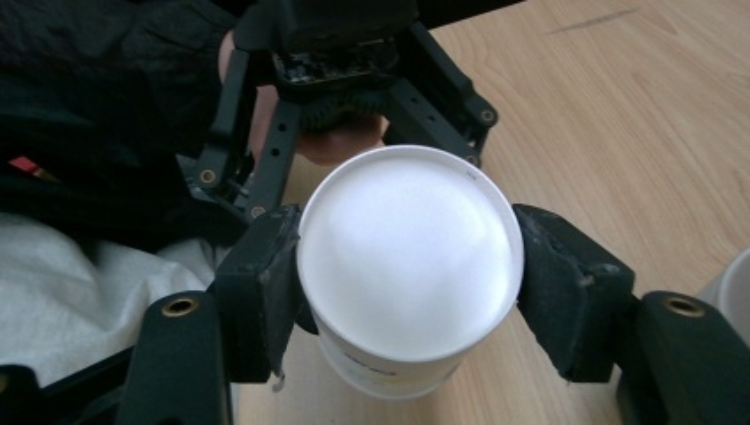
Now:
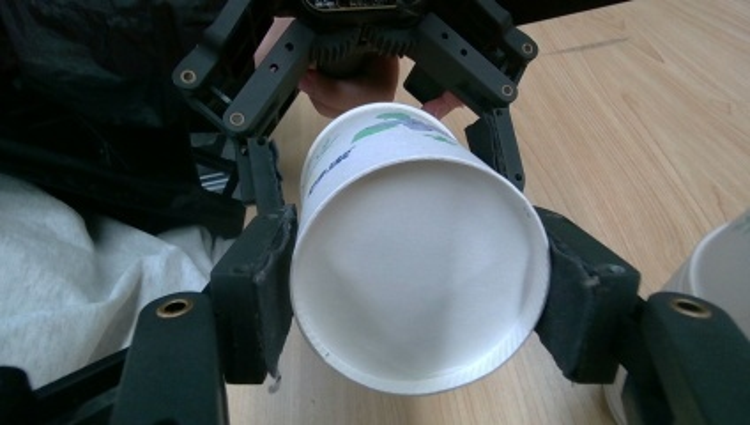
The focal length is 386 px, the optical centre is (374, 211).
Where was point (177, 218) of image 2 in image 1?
[177, 232]
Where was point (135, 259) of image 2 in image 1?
[138, 280]
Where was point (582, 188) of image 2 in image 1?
[594, 180]
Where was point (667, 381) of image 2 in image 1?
on the gripper
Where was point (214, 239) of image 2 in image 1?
[214, 250]
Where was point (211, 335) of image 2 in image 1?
on the gripper
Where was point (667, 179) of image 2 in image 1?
[684, 166]
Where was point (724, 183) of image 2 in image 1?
[746, 167]
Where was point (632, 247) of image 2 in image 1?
[649, 242]
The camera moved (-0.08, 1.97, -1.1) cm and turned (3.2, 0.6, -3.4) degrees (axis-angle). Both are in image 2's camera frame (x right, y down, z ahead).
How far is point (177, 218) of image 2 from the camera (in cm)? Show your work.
In image 1: (177, 232)
Lens distortion: small
Without the rotation = (177, 232) rotated by (-3.2, -0.6, 3.4) degrees = (170, 242)
Shift in y = 242 - 218 = 24 px
Pixels from centre = 242 - 211 = 31 px
Depth = (focal length × move down - pixels from centre × move ahead) / shift = (386 × 1.97 - 31 × (-1.1)) / 24 = (760.42 - (-34.1)) / 24 = 794.52 / 24 = 33.1 cm
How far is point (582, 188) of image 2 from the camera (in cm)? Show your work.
In image 1: (594, 180)
Lens distortion: small
Without the rotation = (594, 180) rotated by (-3.2, -0.6, 3.4) degrees = (589, 215)
Shift in y = 215 - 188 = 27 px
Pixels from centre = 215 - 211 = 4 px
Depth = (focal length × move down - pixels from centre × move ahead) / shift = (386 × 1.97 - 4 × (-1.1)) / 27 = (760.42 - (-4.4)) / 27 = 764.82 / 27 = 28.3 cm
